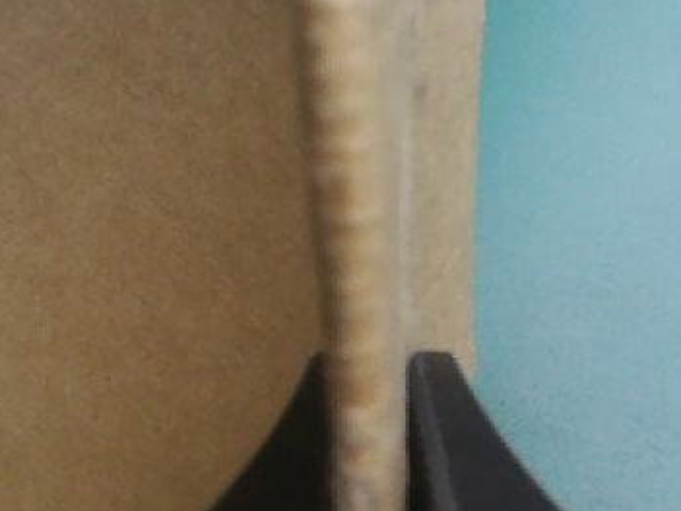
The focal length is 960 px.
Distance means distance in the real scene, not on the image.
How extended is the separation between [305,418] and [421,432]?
1.2 cm

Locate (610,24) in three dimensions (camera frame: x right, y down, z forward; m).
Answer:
(0.134, -0.115, 0.466)

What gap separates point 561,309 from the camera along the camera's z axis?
0.42 metres

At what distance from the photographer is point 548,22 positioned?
0.47 m

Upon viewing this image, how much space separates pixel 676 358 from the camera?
1.338ft

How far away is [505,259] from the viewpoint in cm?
43.5

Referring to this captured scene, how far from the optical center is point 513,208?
442 millimetres

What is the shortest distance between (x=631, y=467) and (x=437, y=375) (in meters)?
0.31

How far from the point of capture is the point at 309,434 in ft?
0.32

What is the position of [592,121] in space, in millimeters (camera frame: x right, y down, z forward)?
(120, -64, 450)

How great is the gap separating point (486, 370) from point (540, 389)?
2.4 cm

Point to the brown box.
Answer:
[28, 136]

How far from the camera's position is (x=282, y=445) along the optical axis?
0.10 m

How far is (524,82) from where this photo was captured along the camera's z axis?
463 mm
